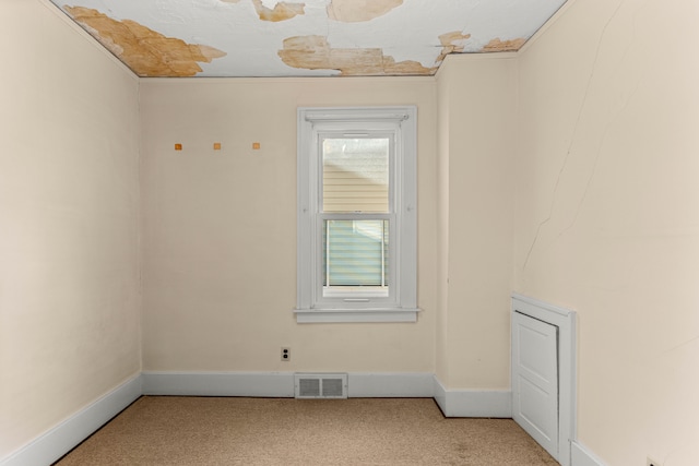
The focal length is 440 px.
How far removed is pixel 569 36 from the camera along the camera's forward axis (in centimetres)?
236

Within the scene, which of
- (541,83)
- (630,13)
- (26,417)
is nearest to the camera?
(630,13)

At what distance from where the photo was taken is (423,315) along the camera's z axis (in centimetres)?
348

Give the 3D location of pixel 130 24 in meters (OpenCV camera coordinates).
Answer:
(-1.30, -1.24, 2.59)

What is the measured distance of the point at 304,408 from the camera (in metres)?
3.23

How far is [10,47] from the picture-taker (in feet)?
6.95

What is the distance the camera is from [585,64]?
221 cm

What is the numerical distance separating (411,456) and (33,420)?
205 centimetres

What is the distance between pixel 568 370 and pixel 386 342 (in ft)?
4.73

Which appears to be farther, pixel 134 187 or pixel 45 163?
pixel 134 187

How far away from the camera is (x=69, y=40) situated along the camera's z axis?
2.55 m

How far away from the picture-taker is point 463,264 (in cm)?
311

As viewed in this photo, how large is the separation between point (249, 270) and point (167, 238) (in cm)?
70

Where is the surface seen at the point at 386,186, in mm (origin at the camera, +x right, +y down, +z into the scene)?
(296, -381, 3543)

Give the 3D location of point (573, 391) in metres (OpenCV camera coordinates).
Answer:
(1.20, 0.84, 2.33)

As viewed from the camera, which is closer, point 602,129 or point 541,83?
point 602,129

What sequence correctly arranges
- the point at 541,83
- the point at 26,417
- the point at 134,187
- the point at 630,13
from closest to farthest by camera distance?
the point at 630,13, the point at 26,417, the point at 541,83, the point at 134,187

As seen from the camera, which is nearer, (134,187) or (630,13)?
(630,13)

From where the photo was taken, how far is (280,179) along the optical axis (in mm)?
3479

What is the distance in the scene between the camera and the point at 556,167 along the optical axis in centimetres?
252

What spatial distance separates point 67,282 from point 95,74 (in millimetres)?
1345

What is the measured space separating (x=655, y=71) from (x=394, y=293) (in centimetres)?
228

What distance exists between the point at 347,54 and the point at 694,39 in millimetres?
1988
